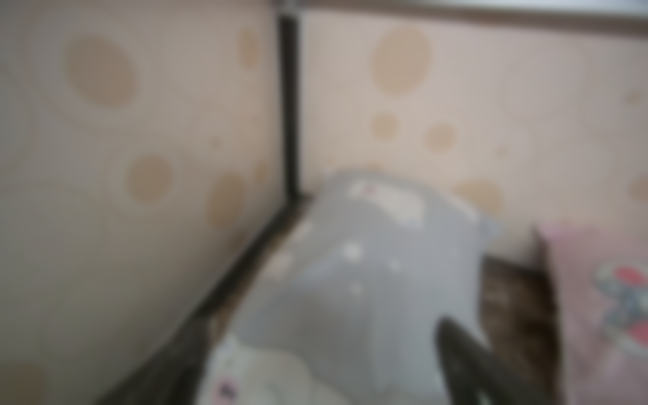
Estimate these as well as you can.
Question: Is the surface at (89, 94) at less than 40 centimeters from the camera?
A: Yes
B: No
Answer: A: Yes

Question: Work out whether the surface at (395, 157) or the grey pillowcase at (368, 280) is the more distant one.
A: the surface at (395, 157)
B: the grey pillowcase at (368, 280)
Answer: A: the surface at (395, 157)

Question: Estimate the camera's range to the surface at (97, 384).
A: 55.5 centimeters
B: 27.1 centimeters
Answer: B: 27.1 centimeters

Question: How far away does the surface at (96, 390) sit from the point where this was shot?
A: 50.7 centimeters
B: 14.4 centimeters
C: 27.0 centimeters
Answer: C: 27.0 centimeters

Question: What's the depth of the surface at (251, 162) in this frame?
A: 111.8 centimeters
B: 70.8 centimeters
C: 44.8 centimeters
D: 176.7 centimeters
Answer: C: 44.8 centimeters

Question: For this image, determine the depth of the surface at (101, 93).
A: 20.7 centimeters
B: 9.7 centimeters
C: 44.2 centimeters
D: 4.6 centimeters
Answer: A: 20.7 centimeters

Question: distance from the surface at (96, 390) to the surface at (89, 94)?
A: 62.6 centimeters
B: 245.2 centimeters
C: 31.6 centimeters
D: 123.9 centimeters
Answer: C: 31.6 centimeters

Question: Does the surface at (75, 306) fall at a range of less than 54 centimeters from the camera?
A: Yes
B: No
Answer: A: Yes

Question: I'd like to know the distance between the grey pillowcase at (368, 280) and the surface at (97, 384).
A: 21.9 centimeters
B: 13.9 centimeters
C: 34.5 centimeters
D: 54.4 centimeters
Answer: C: 34.5 centimeters

